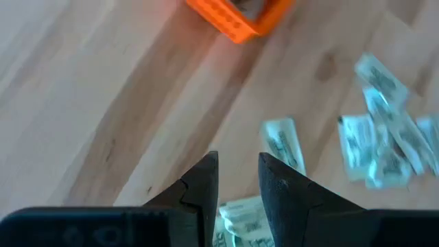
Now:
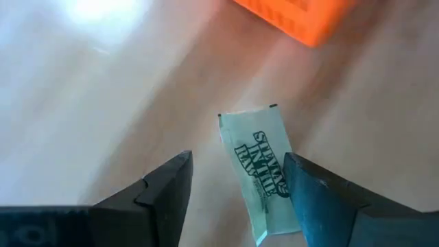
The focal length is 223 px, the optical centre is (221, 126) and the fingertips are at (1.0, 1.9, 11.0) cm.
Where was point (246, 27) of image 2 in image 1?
[196, 25]
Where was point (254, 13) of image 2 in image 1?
[203, 18]
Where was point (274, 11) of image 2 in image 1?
[218, 22]
